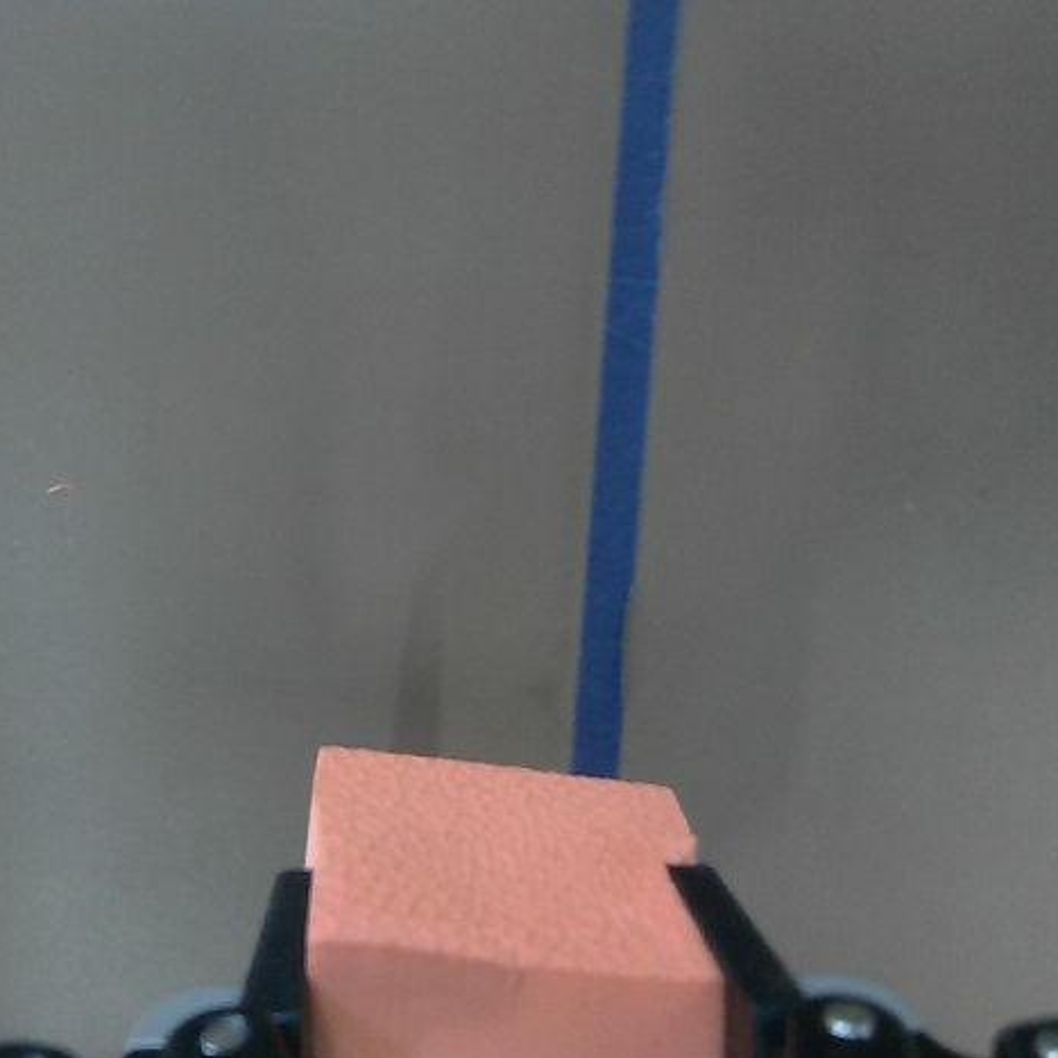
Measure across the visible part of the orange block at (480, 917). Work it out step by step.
Physical size ≈ 4.8 cm
Edges: (311, 917), (689, 917)
Size in pixels = 689 - 311 = 378 px
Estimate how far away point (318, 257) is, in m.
0.21
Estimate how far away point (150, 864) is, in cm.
21.9
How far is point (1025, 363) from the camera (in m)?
0.21
